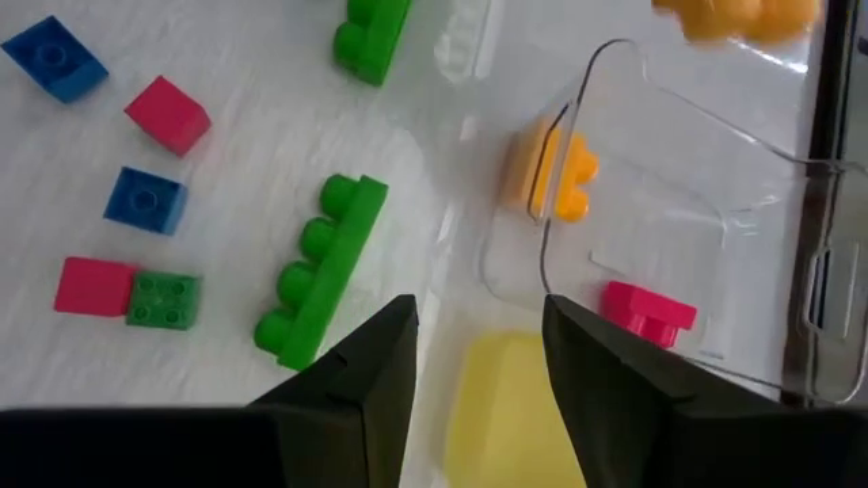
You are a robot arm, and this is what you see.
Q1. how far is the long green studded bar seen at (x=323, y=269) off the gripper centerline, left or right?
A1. left by 8.0 cm

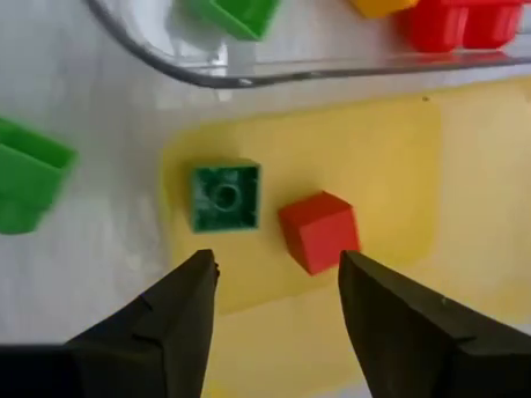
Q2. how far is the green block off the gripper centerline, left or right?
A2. left by 1.8 cm

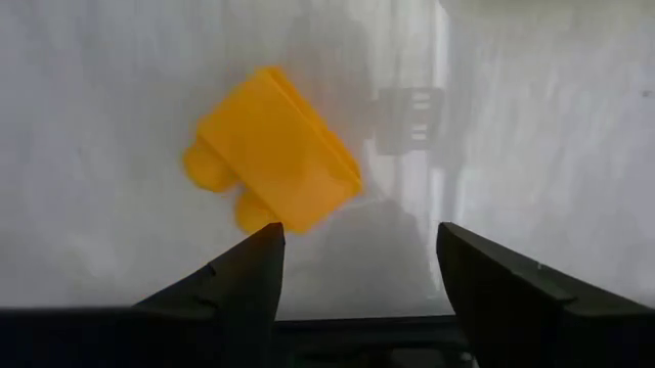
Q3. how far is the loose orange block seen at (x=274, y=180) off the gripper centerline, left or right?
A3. left by 3.4 cm

